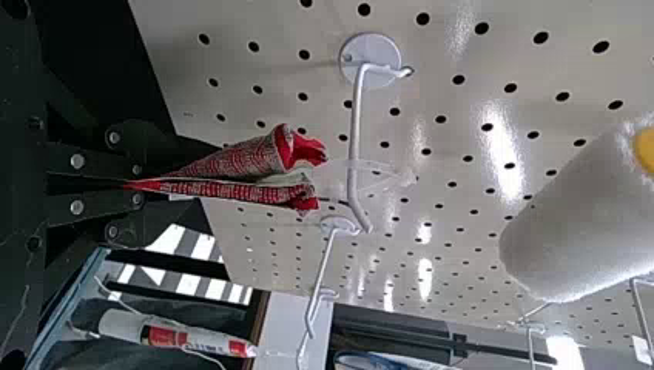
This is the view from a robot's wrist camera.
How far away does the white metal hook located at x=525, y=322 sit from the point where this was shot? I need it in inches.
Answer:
17.7in
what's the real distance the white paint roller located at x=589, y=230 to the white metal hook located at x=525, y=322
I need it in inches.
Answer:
16.6in
